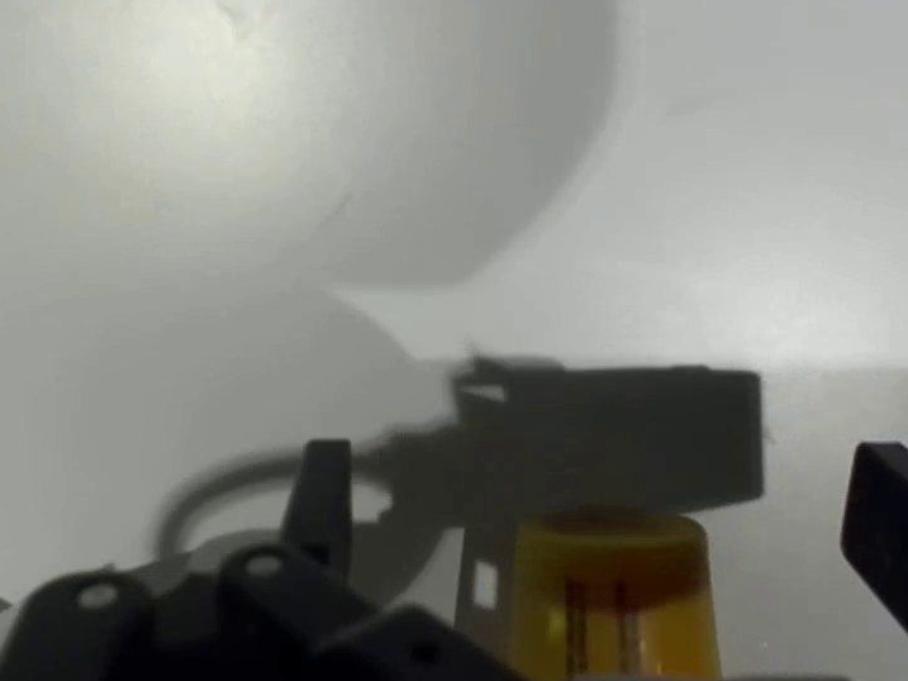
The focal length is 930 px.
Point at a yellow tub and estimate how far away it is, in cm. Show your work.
Pixel: (613, 600)
Edge pixels: (512, 603), (712, 592)
Size in the image = sqrt((712 - 512)^2 + (603 - 592)^2) = 200 px
Real size: about 3.8 cm
Distance from the camera = focal length * real size / size in the image = 930 * 3.8 / 200 = 17.7 cm
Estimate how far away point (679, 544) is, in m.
0.175
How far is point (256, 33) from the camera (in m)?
0.200
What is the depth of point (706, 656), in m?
0.171
